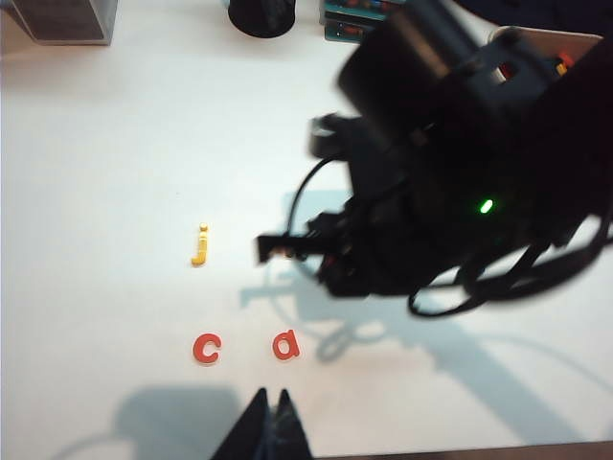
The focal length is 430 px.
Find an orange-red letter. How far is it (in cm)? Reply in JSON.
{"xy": [288, 335], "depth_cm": 38.2}
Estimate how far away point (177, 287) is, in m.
0.391
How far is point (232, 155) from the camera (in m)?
0.461
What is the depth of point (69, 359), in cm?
35.3
